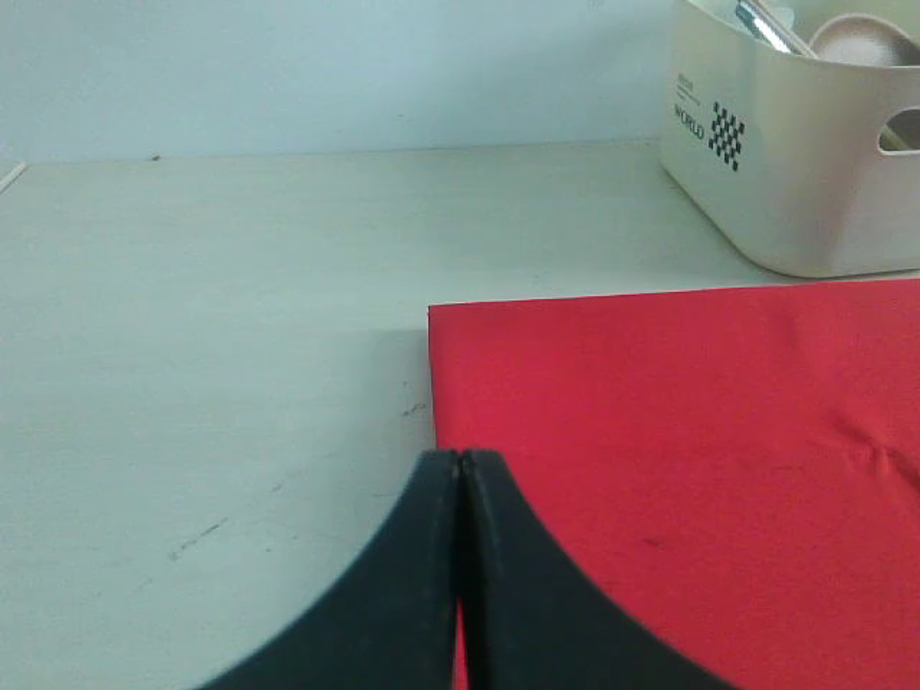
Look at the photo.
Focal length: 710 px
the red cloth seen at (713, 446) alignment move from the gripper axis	12.1 centimetres to the right; 10.8 centimetres down.
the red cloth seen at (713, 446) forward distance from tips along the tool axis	19.6 centimetres.
